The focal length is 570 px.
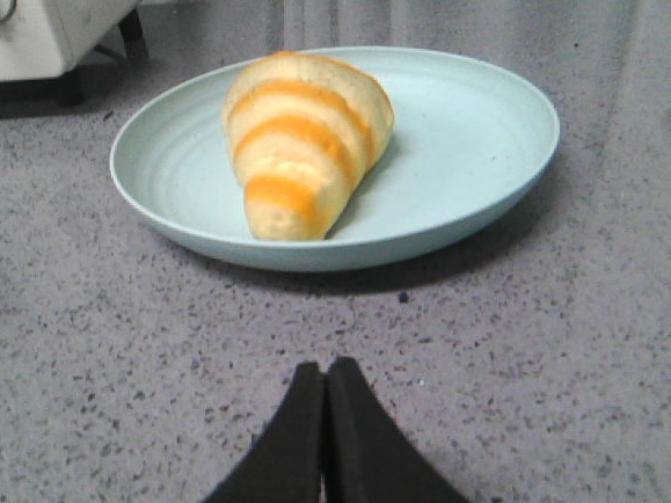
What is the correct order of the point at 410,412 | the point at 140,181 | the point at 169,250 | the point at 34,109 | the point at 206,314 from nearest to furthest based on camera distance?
the point at 410,412
the point at 206,314
the point at 169,250
the point at 140,181
the point at 34,109

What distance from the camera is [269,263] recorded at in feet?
0.656

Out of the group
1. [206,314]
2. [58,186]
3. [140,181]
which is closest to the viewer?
[206,314]

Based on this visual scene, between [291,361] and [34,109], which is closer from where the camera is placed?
[291,361]

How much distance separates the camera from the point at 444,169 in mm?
268

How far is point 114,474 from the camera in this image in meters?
0.155

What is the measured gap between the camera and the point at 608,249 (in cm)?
21.6

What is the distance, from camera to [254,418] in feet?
0.545

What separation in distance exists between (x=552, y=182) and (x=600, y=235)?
43 mm

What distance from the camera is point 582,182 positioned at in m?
0.255

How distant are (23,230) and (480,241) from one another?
20.2 cm

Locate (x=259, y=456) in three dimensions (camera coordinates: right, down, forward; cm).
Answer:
(-1.1, 2.8, 7.9)

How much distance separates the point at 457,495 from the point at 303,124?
0.186m

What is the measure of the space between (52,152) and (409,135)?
200 mm

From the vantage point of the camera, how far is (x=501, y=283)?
20.6 cm

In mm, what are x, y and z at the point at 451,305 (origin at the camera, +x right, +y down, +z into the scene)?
(40, 19, 198)

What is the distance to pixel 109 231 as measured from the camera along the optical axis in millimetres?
253

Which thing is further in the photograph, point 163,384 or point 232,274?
point 232,274

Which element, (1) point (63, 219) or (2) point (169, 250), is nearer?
(2) point (169, 250)

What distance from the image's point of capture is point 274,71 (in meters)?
0.259

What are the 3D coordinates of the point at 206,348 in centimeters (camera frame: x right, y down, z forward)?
(-4.3, 3.2, 19.0)

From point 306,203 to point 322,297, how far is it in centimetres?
3.7
